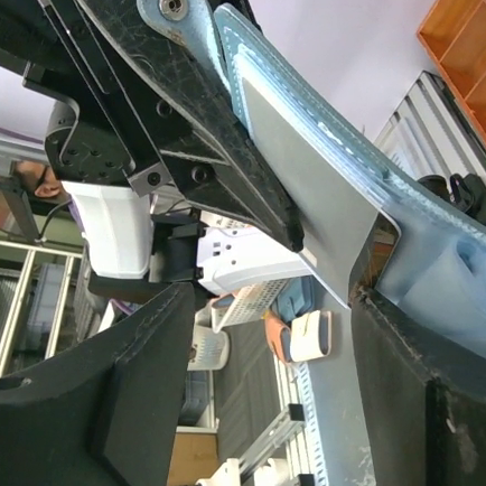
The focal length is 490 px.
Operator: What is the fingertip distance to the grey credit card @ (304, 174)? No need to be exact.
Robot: 44mm
